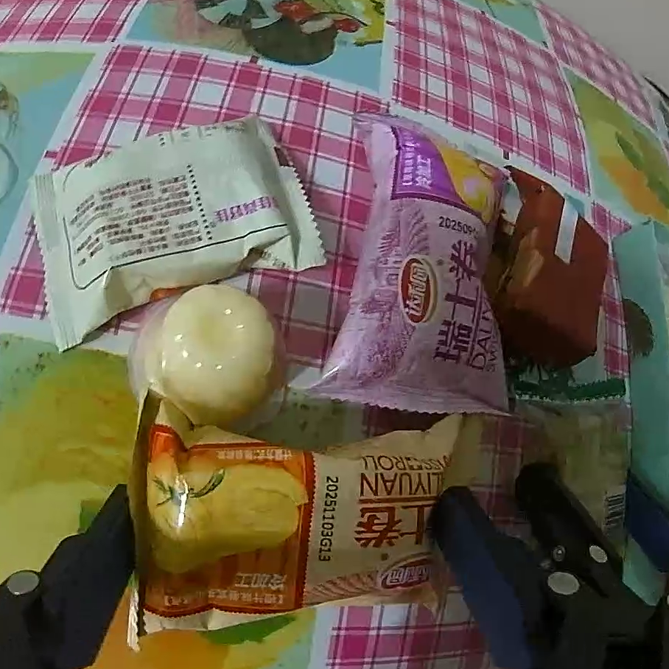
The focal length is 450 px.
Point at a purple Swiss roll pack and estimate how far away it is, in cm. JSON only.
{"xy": [416, 280], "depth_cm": 11.5}
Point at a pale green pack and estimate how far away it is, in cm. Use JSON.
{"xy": [173, 228], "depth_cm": 12.1}
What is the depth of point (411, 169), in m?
0.12
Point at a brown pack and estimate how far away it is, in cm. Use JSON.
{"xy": [549, 280], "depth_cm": 14.2}
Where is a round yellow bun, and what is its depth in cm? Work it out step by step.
Location: (217, 357)
Edge pixels: (183, 415), (234, 288)
Size in pixels = √((234 - 183)² + (415 - 288)²) = 137 px
True size ≈ 3.2 cm
Depth = focal length × true size / size in pixels = 450 × 3.2 / 137 = 10.5 cm
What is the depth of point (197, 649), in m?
0.12
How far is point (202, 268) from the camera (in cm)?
12.2
